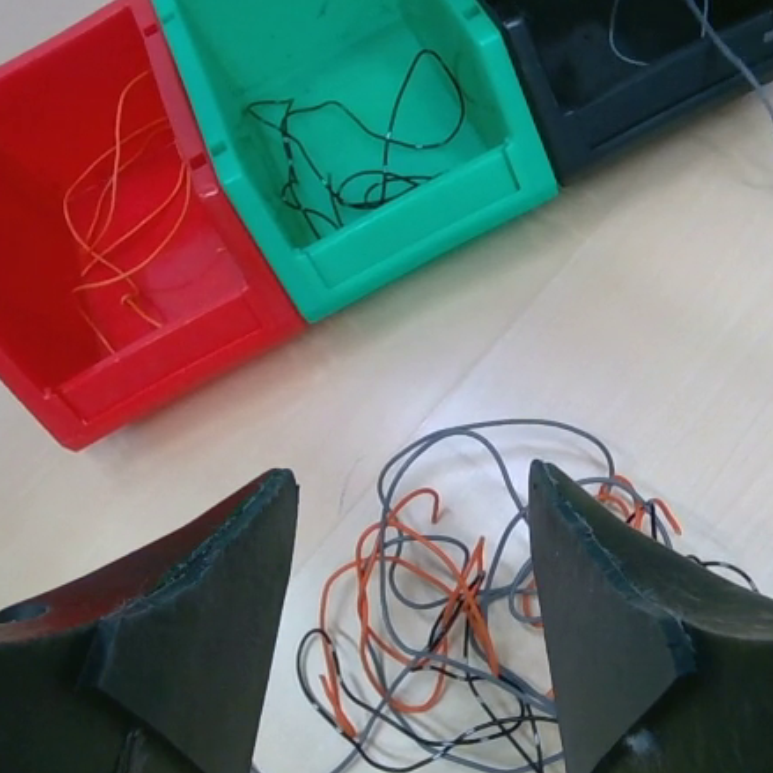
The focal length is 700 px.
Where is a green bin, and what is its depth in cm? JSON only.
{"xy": [303, 36], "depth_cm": 36.8}
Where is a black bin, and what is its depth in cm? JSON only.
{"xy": [597, 104], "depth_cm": 27.8}
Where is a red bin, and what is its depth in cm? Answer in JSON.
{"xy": [92, 139], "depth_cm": 36.2}
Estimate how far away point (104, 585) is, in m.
0.084
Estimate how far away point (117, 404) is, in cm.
29.8
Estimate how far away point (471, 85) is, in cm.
30.2
